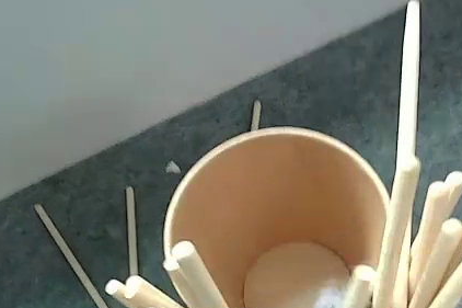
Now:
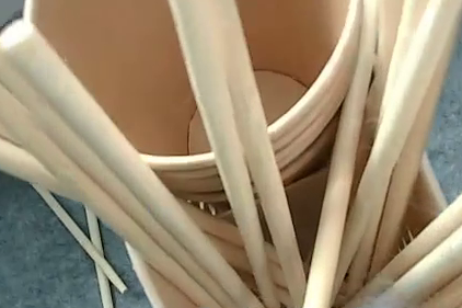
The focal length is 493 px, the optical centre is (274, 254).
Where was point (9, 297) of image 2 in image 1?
out of view
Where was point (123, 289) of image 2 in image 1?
out of view
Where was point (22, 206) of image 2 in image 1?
out of view
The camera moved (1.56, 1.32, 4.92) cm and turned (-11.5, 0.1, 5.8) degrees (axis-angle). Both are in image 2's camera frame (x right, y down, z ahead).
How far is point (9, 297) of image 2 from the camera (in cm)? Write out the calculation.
Match in image 1: out of view, so can't triangulate
Estimated depth ≈ 30.1 cm
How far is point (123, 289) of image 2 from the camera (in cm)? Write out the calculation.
Match in image 1: out of view, so can't triangulate
Estimated depth ≈ 28.8 cm
